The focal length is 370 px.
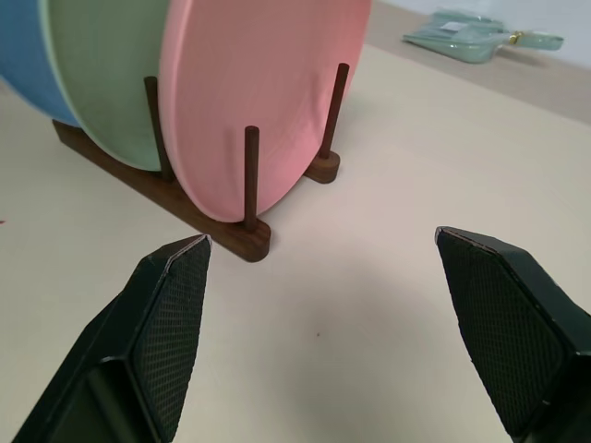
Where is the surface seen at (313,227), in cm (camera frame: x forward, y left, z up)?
(26.6, -1.7, -0.5)

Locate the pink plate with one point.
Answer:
(263, 93)

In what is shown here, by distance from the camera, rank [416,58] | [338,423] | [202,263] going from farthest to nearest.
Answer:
[416,58], [338,423], [202,263]

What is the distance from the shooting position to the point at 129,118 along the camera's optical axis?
0.228 metres

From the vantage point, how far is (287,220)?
10.62 inches

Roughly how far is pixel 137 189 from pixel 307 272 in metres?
0.145

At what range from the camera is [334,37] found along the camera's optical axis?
265 millimetres

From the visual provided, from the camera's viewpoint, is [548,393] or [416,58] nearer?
[548,393]

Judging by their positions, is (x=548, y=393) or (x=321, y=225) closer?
(x=548, y=393)

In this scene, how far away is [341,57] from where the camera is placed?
27.9cm

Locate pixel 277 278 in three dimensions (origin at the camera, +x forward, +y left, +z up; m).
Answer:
(0.236, 0.008, -0.037)

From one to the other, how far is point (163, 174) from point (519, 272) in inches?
9.16

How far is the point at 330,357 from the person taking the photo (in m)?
0.199

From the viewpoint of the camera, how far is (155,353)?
2.52 inches

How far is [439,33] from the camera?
54.5 centimetres

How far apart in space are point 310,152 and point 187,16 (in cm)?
17.5

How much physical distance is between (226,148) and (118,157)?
75 mm

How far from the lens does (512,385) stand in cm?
6.9
